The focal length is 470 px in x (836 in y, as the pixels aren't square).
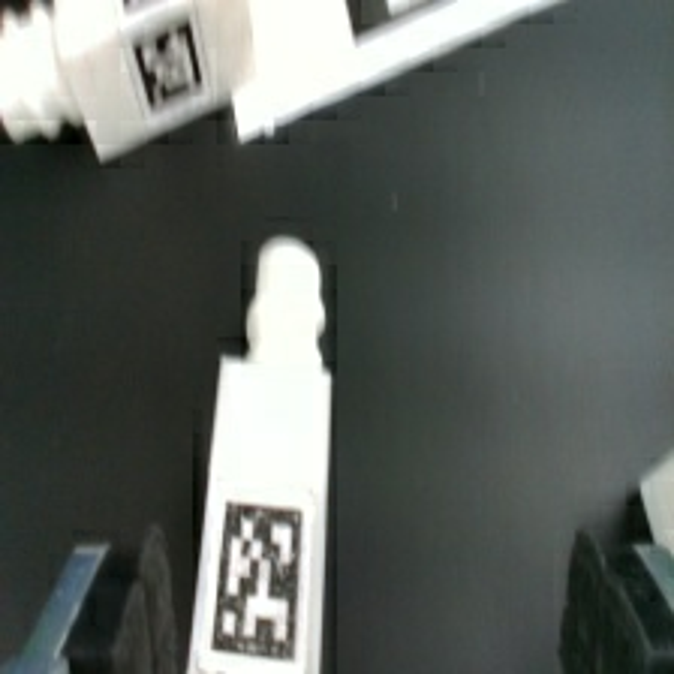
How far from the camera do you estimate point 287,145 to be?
0.609 feet

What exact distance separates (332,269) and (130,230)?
0.243ft

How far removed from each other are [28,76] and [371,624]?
15.3cm

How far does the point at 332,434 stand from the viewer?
15.7cm

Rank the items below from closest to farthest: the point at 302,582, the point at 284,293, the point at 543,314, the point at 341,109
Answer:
the point at 302,582
the point at 284,293
the point at 543,314
the point at 341,109

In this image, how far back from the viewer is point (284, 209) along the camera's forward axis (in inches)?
7.02

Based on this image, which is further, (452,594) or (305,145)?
(305,145)

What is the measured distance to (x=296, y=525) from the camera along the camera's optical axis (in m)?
0.119

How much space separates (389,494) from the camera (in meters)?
0.152

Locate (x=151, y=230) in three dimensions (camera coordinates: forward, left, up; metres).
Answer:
(0.175, 0.070, 0.021)

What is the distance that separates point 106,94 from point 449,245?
12.7cm

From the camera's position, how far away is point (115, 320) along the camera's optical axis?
16.5cm

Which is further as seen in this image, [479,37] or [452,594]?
[479,37]

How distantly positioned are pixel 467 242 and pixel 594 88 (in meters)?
0.071

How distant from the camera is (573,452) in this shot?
0.516 feet

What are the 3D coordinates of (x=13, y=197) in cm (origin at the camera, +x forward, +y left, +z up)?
(17.7, 12.2, 2.8)

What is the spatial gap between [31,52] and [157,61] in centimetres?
4.1

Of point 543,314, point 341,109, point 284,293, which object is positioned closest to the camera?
point 284,293

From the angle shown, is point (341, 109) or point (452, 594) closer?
point (452, 594)

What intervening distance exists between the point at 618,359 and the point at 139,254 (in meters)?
0.170

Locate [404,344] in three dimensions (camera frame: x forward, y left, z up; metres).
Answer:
(0.166, -0.022, -0.003)

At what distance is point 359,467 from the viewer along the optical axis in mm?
154

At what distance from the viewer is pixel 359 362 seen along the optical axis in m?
0.163
